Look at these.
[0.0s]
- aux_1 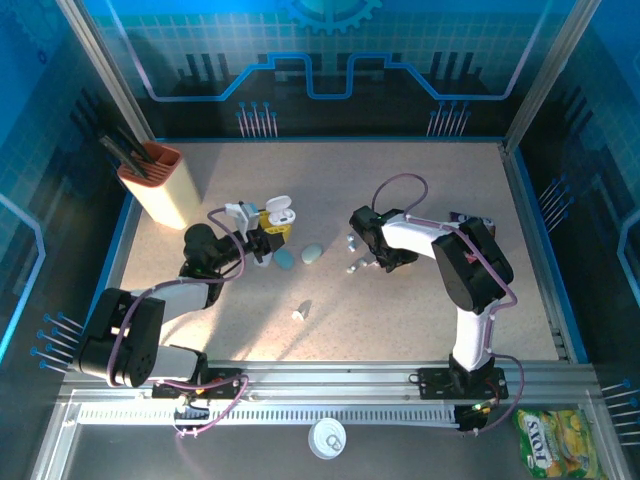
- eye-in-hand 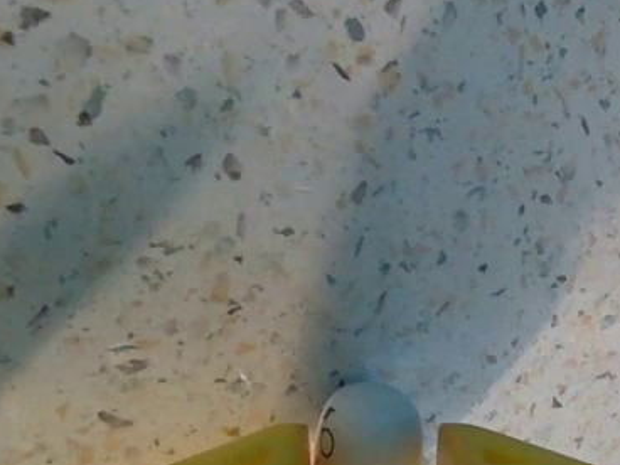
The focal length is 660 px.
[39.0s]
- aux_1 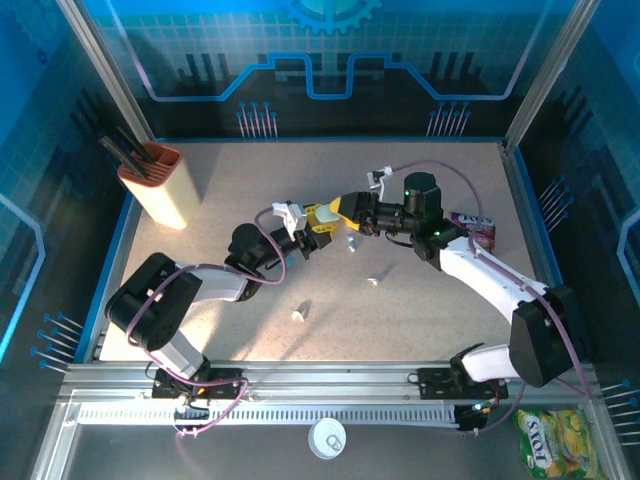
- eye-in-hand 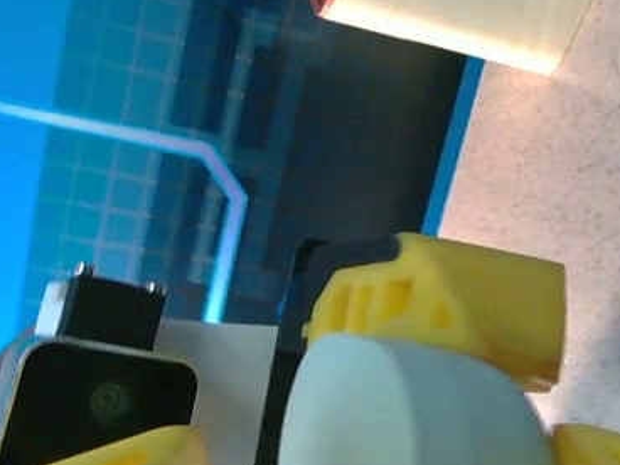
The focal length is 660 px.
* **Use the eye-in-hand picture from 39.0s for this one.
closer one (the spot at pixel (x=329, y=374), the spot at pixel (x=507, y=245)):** The spot at pixel (x=329, y=374)
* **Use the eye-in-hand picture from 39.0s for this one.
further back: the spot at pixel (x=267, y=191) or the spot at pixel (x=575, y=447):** The spot at pixel (x=267, y=191)
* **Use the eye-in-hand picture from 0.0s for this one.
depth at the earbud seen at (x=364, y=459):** 88 millimetres
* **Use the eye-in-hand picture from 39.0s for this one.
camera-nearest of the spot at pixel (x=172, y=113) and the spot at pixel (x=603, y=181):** The spot at pixel (x=603, y=181)
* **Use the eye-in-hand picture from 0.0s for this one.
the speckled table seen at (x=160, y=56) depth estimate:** 77 millimetres
